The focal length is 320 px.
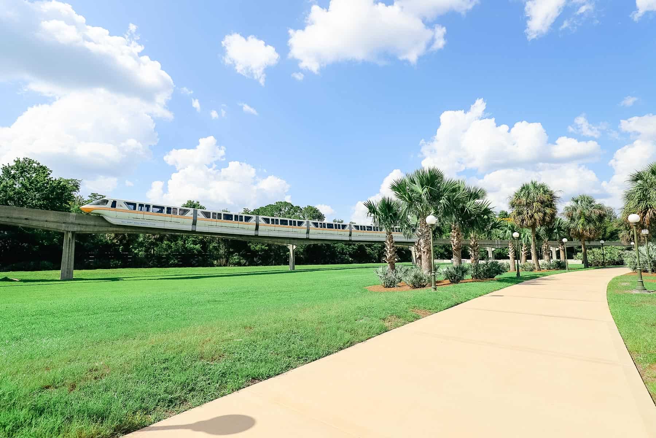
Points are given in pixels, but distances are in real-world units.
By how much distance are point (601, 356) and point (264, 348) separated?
5.01 metres

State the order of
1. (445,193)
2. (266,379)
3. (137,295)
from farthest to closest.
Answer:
1. (445,193)
2. (137,295)
3. (266,379)

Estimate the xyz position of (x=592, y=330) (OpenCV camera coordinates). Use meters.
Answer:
(5.10, 2.15, 6.26)

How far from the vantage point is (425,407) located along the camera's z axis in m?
3.25

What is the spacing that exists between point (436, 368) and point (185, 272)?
3193cm

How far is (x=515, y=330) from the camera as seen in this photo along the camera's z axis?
252 inches

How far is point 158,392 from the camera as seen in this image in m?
3.50

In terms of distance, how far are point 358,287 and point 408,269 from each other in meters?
2.84

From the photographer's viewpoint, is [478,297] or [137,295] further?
[137,295]

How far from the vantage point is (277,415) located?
10.3ft

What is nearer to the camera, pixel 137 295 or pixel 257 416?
pixel 257 416

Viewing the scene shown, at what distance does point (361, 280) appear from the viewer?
20.6m

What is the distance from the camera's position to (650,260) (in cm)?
2038

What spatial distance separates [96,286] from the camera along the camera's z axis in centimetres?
1827

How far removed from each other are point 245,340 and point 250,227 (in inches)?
1130

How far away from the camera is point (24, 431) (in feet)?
8.77

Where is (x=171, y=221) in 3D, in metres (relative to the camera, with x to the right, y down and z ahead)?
(-13.29, 0.23, 27.52)

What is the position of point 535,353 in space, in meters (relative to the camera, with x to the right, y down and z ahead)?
(3.17, 2.05, 4.96)

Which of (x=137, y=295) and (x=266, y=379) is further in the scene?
(x=137, y=295)

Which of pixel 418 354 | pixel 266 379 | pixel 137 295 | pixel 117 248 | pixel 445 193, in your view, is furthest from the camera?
pixel 117 248

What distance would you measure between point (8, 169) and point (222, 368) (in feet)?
169

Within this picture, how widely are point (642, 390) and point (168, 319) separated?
8621 millimetres

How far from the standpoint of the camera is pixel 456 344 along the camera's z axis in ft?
17.8
